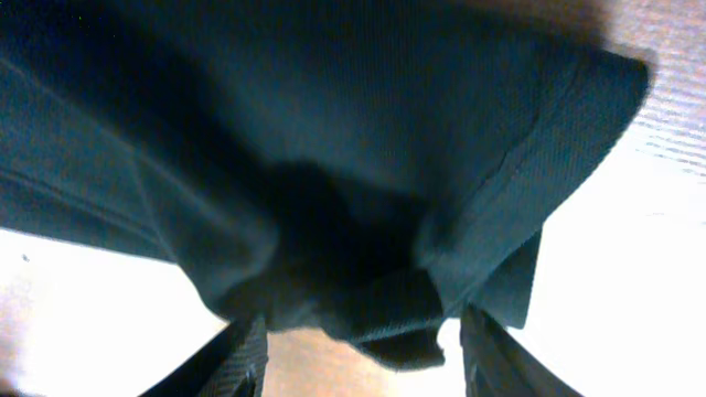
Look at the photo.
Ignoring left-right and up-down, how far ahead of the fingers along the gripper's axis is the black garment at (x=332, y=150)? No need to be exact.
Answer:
The black garment at (x=332, y=150): 4 centimetres.
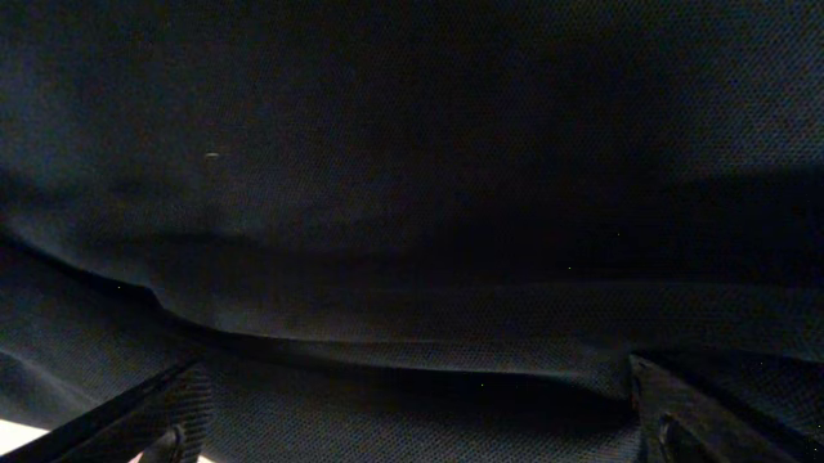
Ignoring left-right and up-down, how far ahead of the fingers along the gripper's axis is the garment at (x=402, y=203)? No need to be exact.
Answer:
The garment at (x=402, y=203): 3 centimetres.
